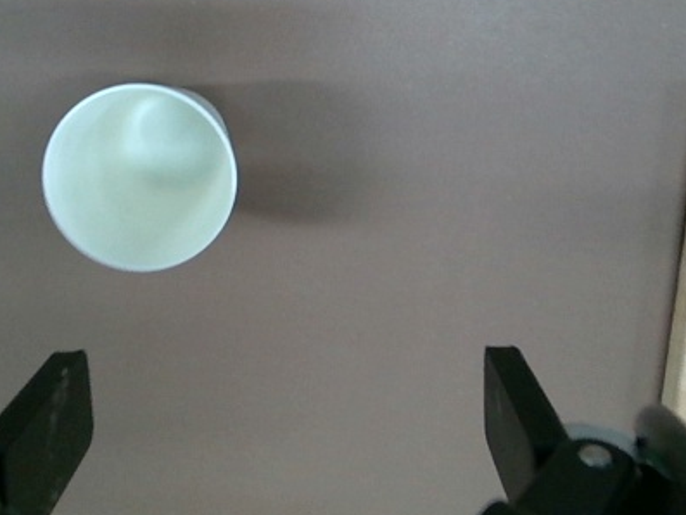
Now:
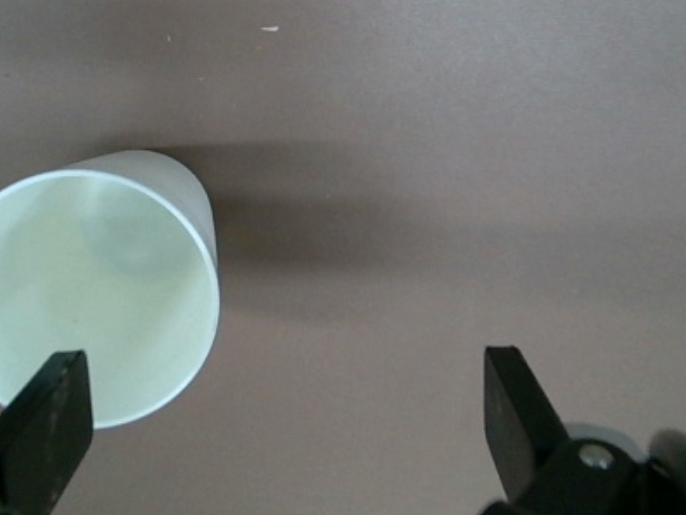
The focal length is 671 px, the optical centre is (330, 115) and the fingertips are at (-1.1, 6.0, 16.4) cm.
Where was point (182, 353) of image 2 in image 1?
[205, 231]
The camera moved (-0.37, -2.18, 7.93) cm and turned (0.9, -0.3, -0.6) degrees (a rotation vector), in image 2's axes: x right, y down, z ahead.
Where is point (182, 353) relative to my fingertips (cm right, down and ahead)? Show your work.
In image 1: (205, 231)
Lens distortion: small
With the camera's turn undone = (205, 231) rotated by (-0.9, 0.3, 0.6) degrees = (207, 240)
Parallax in y = 240 - 353 = -113 px
Pixels from centre = 240 - 115 = 125 px
Depth = (focal length × move down - pixels from centre × move ahead) / parallax = (671 × (-2.18) - 125 × 7.93) / (-113) = (-1462.78 - 991.25) / (-113) = -2454.03 / (-113) = 21.7 cm
Right of the camera = (x - centre x) × depth / focal length = (182 - 330) × 21.7 / 671 = -4.8 cm
Down from the camera = (y - centre y) × depth / focal length = (353 - 115) × 21.7 / 671 = 7.7 cm
Offset = (right, down, depth) - fingertips = (-4.8, 7.7, 21.7) - (-1.1, 6.0, 16.4) = (-3.7, 1.7, 5.3) cm
Would closing now pinch that exact spot? no
